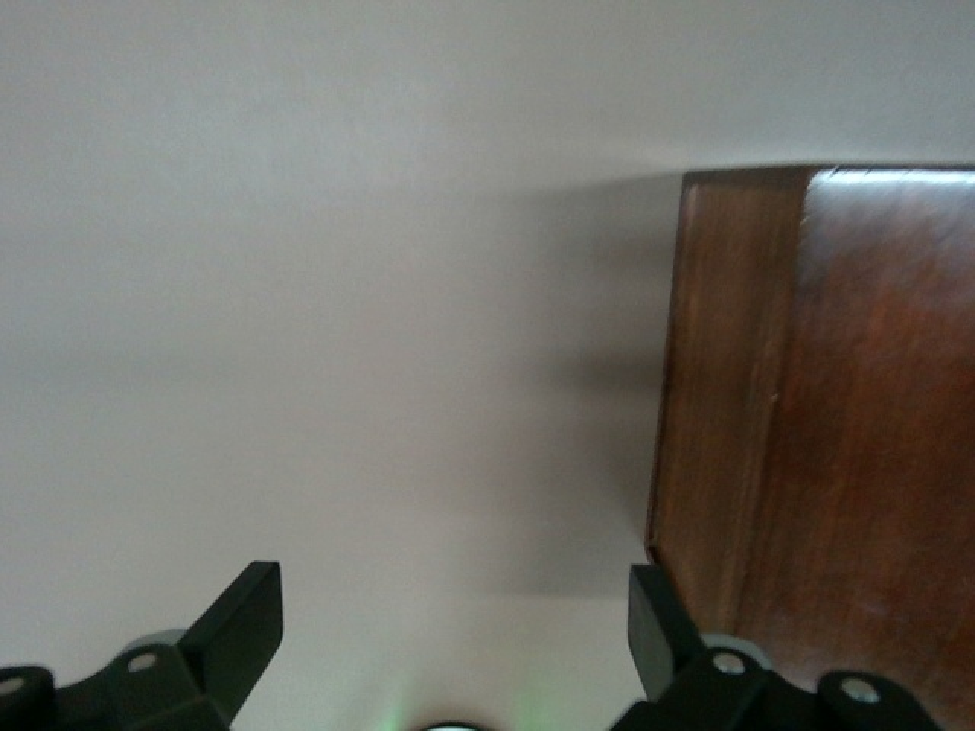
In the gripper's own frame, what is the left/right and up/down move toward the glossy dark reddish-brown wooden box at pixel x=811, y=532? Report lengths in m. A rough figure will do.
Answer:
0.19 to the right, 0.04 down
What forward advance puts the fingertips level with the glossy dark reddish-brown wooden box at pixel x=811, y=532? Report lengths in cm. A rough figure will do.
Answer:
16
